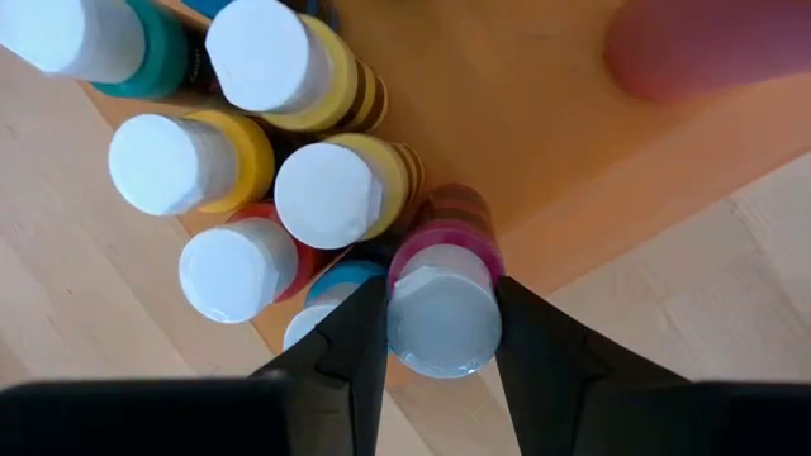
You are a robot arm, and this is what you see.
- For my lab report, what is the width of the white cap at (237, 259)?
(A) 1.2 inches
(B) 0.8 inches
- A
